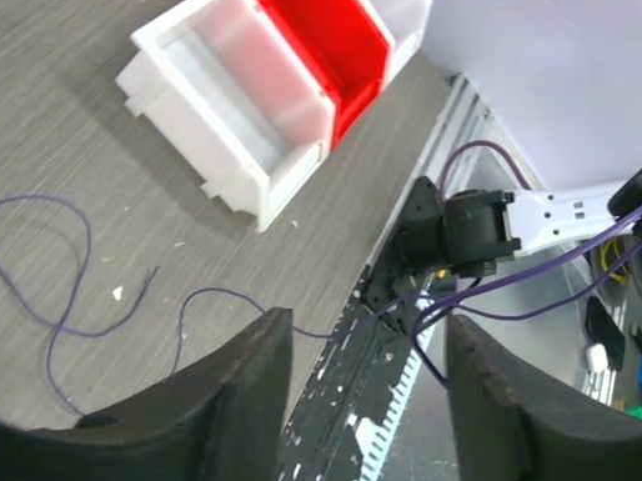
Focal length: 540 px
Question: 8 cm: is the white rectangular plastic tray near (217, 83) wider than that? Yes or no?
Answer: yes

